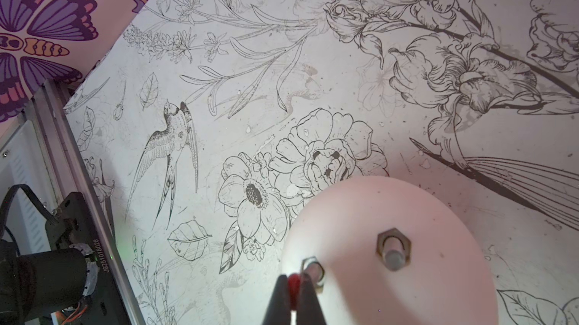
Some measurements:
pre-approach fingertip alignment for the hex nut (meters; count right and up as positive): (0.039, 0.001)
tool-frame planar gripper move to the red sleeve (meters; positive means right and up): (0.000, 0.004)
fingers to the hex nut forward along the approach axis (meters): 0.022
